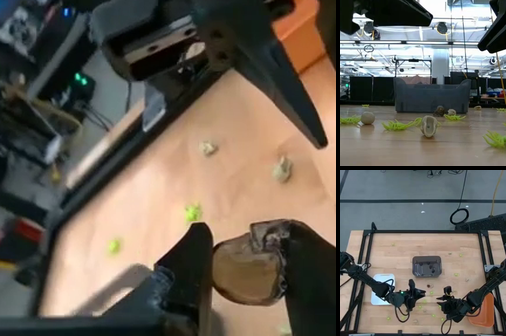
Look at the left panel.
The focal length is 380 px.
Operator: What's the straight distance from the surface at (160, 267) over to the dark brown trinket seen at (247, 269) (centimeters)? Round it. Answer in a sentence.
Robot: From the surface at (160, 267) to the dark brown trinket seen at (247, 269) it is 3 cm.
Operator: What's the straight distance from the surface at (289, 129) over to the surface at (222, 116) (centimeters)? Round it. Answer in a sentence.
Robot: From the surface at (289, 129) to the surface at (222, 116) it is 13 cm.
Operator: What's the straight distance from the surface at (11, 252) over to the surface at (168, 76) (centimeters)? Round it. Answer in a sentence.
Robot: From the surface at (11, 252) to the surface at (168, 76) it is 371 cm.
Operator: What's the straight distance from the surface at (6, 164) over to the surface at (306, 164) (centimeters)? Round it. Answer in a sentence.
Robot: From the surface at (6, 164) to the surface at (306, 164) it is 480 cm.
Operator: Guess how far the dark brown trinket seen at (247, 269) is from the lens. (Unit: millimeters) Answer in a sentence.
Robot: The estimated depth of the dark brown trinket seen at (247, 269) from the camera is 97 mm.
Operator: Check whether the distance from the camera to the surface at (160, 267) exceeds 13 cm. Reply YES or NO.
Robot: NO
